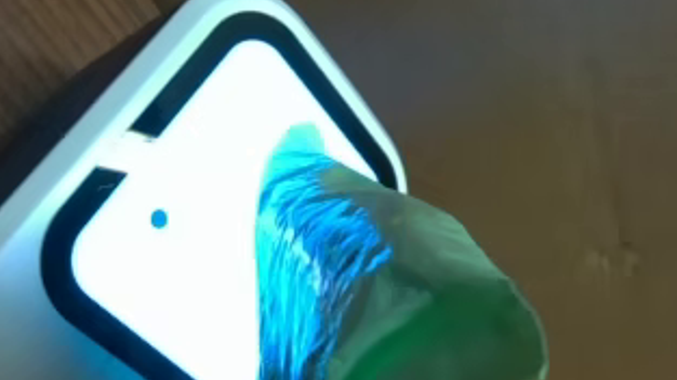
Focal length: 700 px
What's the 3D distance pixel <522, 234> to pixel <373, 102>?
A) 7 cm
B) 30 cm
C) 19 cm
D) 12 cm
A
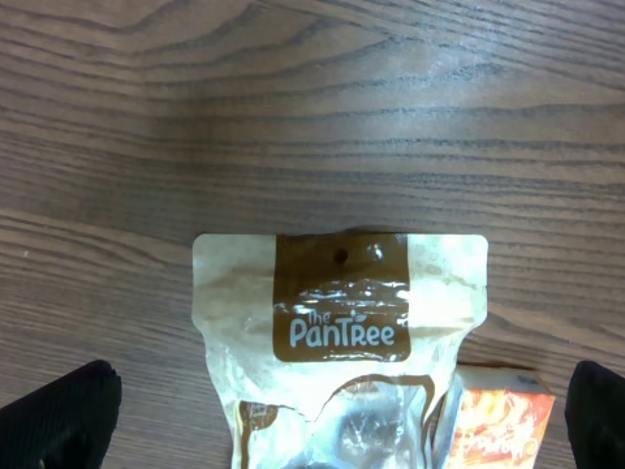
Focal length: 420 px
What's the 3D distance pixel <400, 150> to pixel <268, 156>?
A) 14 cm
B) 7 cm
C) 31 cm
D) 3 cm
B
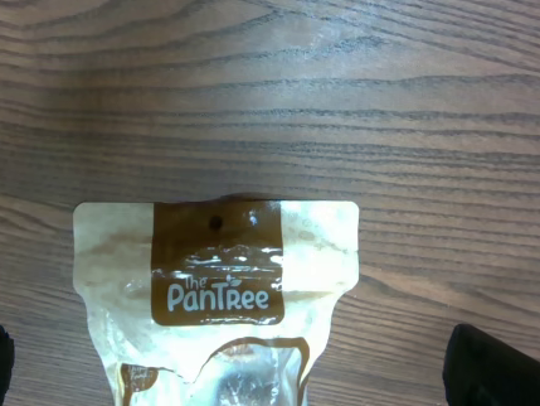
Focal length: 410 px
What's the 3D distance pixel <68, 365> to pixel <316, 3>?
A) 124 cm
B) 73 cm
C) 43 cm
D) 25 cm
D
